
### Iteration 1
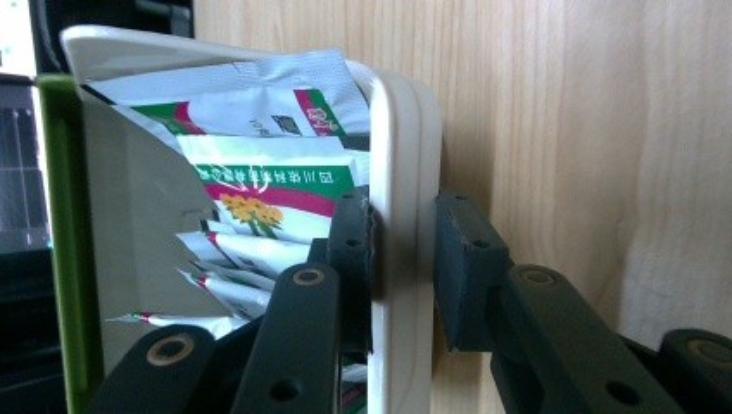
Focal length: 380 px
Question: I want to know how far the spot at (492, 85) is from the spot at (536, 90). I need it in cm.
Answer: About 1.7 cm.

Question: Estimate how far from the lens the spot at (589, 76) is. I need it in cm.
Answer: About 10.7 cm.


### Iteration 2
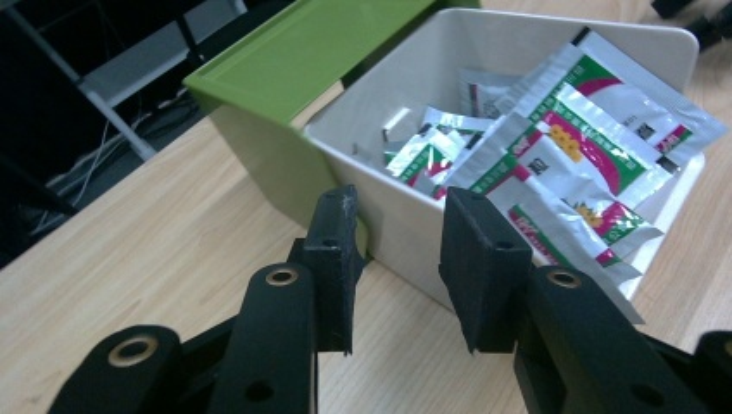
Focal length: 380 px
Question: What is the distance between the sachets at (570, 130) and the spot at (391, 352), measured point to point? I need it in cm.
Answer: About 16.0 cm.

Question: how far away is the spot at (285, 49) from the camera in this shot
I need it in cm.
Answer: About 23.9 cm.

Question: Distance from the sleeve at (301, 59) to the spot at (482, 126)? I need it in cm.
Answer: About 12.8 cm.

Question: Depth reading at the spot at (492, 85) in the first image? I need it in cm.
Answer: About 13.3 cm.


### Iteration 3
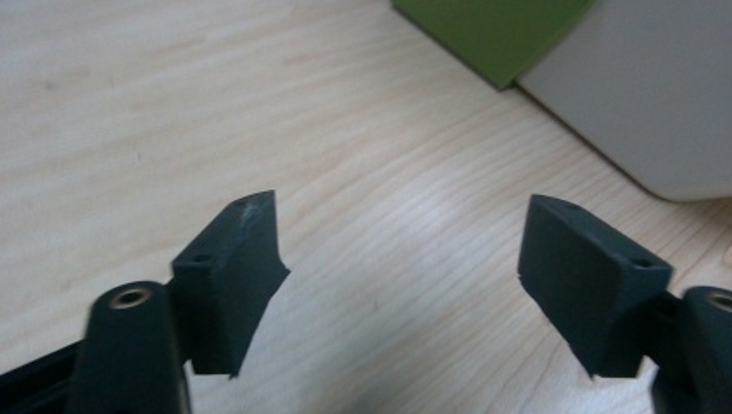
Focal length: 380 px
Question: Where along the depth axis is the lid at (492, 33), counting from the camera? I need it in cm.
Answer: About 20.3 cm.

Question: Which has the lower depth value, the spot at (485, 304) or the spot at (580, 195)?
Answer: The spot at (485, 304).

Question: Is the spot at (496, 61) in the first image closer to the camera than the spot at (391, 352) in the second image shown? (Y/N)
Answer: Y.

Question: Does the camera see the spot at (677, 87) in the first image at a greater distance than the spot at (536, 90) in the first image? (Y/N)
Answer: N.

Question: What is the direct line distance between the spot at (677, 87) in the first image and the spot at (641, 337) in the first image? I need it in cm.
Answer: About 6.6 cm.

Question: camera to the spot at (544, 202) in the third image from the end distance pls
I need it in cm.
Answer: About 12.1 cm.

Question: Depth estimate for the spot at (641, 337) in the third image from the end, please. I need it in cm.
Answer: About 10.1 cm.

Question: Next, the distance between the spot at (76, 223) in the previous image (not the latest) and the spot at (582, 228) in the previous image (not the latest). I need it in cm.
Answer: About 48.4 cm.

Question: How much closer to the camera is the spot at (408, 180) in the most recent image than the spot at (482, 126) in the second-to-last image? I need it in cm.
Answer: 7.5 cm.

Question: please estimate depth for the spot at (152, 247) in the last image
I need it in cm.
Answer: About 15.9 cm.

